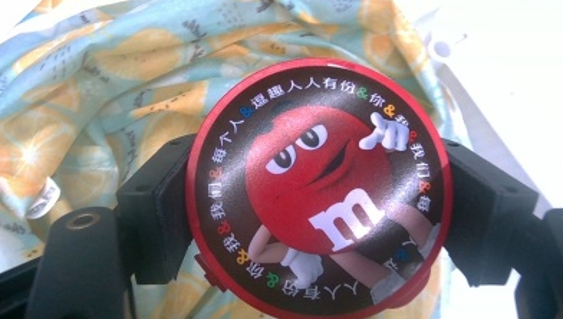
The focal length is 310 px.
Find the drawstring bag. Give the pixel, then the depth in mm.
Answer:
[106,99], 182 mm

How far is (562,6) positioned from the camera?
0.245m

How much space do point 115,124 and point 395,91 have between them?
0.165 m

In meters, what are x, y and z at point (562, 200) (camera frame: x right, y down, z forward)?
(0.196, 0.029, 0.211)

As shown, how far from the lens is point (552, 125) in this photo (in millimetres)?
222

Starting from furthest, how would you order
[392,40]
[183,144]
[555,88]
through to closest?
[555,88]
[392,40]
[183,144]

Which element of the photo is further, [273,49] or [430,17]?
[430,17]

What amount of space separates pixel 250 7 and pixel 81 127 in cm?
11.2

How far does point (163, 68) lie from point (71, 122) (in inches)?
2.21

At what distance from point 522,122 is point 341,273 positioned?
22.0cm

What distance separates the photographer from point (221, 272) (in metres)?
0.082

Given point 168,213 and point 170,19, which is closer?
point 168,213

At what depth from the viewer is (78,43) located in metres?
0.142

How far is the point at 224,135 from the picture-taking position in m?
0.085

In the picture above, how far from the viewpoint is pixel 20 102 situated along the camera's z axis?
0.464 ft

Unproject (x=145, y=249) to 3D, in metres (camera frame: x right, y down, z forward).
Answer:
(-0.032, 0.021, 0.075)

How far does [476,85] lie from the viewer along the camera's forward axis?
0.739 ft

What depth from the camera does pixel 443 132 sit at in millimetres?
144
